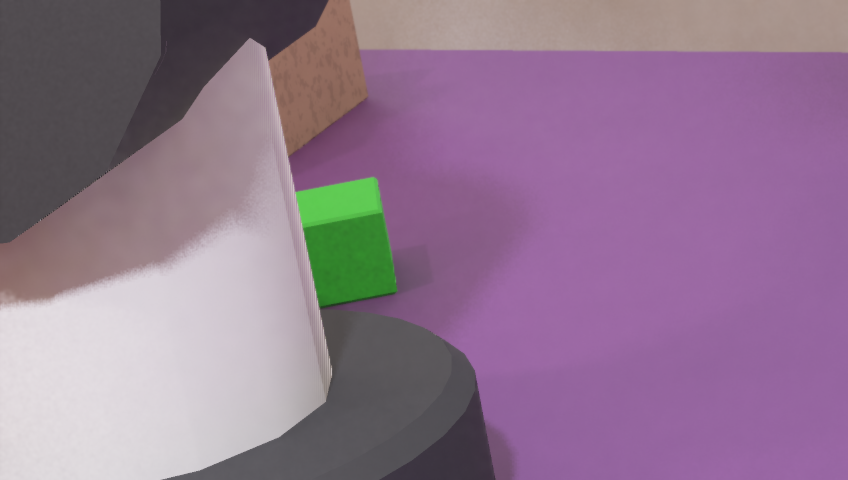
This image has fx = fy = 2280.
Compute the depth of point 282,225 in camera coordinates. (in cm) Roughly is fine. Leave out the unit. 43
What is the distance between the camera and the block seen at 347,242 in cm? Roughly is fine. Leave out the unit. 62
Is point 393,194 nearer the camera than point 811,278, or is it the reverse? point 811,278
